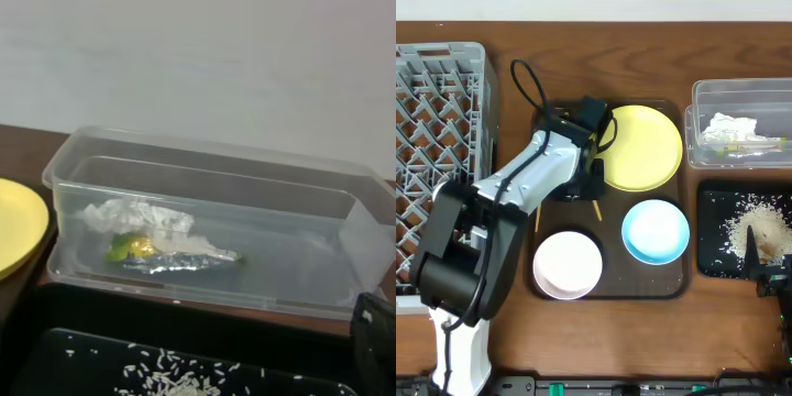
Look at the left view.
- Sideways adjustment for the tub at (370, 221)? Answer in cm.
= right by 19.9
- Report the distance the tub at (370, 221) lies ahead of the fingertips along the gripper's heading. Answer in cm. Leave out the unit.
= 24.0
